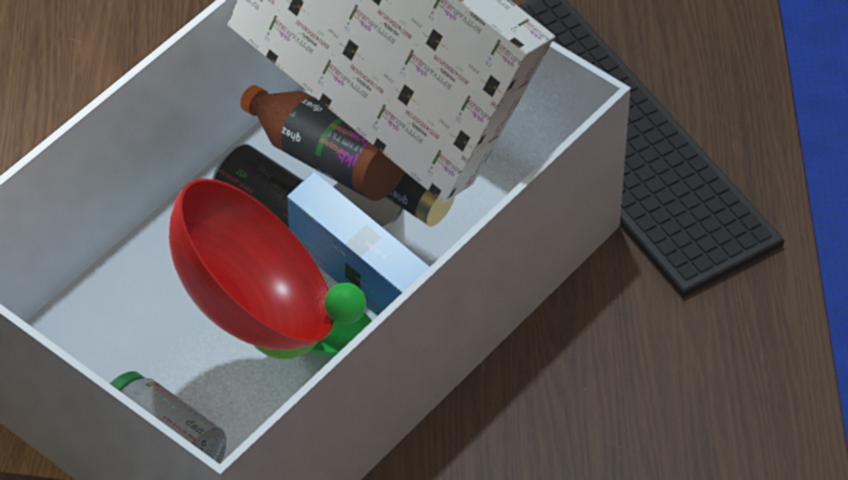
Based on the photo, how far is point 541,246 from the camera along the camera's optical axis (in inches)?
104.27

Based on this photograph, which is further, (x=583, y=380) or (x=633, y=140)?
(x=633, y=140)

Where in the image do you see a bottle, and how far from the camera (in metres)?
(322, 141), 2.644 metres

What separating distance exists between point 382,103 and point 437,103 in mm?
66

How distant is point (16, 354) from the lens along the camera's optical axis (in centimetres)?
248.8

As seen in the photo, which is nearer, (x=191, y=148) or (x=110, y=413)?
(x=110, y=413)

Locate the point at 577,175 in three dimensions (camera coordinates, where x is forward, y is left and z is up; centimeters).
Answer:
(262.7, -15.4, 6.5)

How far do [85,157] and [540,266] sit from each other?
0.474m

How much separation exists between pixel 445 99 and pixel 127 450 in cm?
45.5

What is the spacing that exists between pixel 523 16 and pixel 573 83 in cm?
17.8

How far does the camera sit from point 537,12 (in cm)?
296.3

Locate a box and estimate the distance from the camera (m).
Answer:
(407, 73), 2.552 m

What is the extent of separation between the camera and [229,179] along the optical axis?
9.050 feet

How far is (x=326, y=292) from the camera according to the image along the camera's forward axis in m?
2.563

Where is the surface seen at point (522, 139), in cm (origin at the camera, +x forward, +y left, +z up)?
(279.8, -10.5, 10.7)

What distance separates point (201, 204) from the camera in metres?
2.545

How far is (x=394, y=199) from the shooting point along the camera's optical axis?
2.681 m

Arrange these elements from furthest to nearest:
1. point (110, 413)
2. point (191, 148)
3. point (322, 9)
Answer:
1. point (191, 148)
2. point (322, 9)
3. point (110, 413)

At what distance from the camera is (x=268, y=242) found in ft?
8.497
